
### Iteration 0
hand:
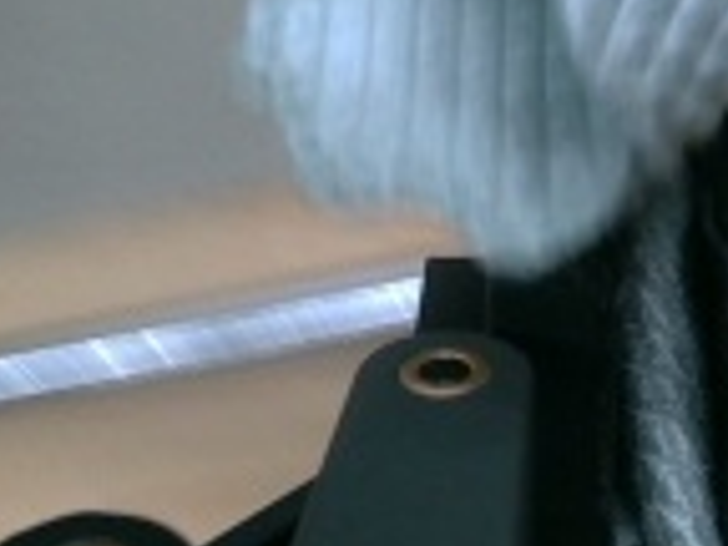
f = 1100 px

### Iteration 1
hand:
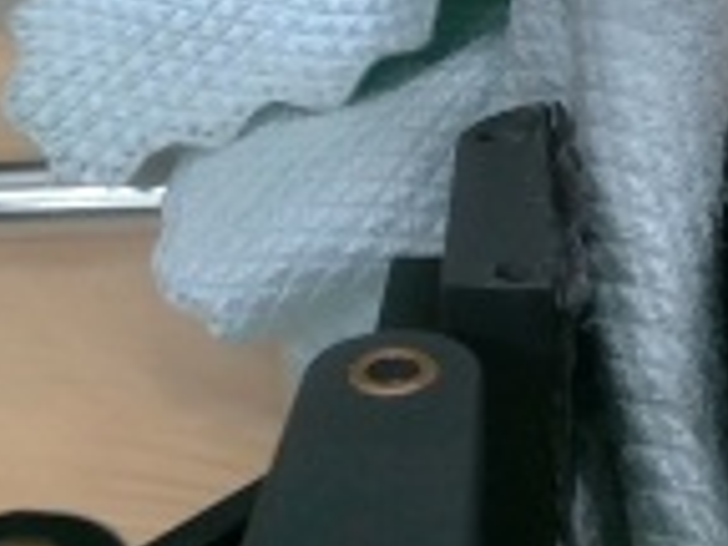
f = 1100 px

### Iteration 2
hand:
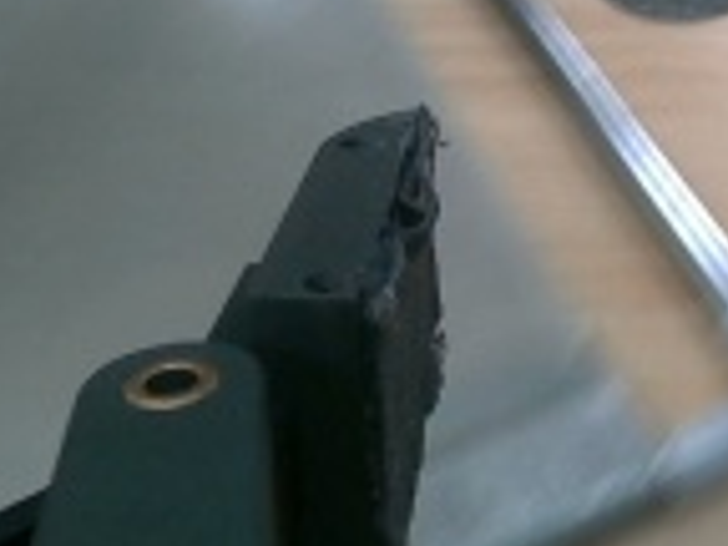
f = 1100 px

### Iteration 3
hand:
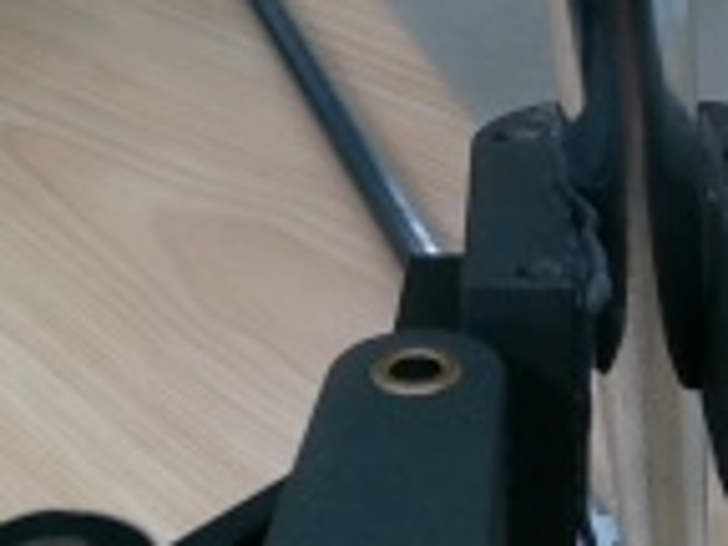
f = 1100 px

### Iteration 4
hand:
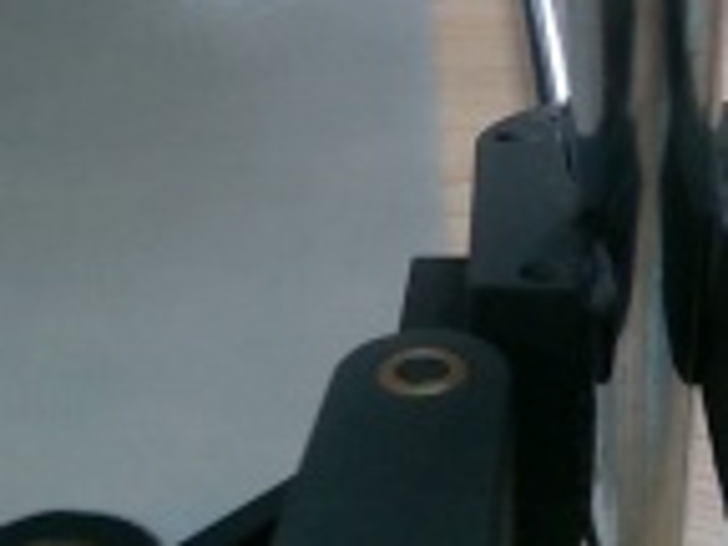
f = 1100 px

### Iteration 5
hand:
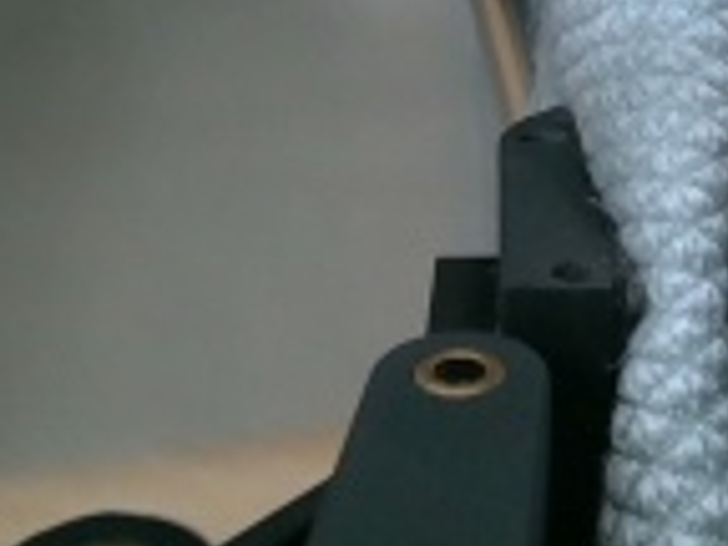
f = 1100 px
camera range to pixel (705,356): 78 mm
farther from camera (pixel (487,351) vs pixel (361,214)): pixel (361,214)
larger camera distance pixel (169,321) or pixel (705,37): pixel (169,321)
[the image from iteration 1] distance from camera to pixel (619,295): 84 mm
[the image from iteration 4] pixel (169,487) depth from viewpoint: 192 mm
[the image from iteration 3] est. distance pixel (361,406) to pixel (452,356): 7 mm
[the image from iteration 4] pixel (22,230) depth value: 233 mm
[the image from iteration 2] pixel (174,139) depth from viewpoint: 277 mm
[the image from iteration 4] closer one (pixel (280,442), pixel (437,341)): pixel (437,341)
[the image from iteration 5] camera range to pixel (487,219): 237 mm
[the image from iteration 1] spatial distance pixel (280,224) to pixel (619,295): 37 mm
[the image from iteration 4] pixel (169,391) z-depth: 203 mm
